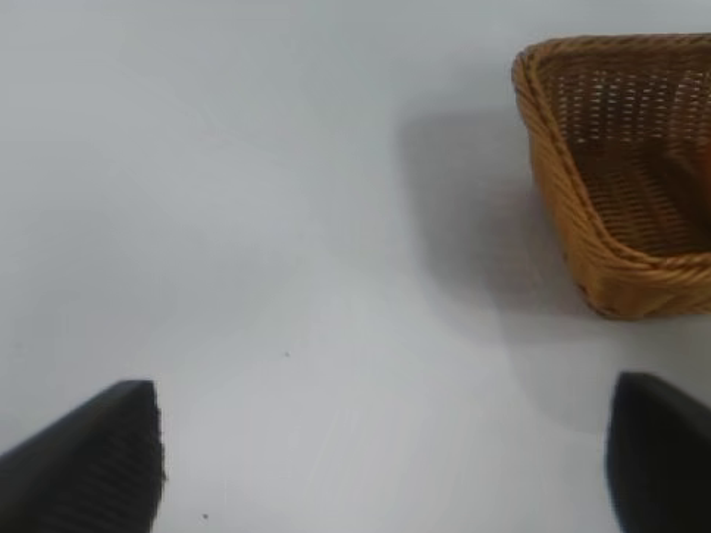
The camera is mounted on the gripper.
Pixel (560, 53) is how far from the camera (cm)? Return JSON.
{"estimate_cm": 47.9}
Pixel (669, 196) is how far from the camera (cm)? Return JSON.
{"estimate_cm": 50.3}
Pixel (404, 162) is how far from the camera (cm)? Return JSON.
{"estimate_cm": 52.1}
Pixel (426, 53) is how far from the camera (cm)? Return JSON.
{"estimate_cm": 60.5}
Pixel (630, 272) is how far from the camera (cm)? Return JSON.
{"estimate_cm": 37.1}
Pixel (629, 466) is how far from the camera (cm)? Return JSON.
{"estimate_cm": 11.4}
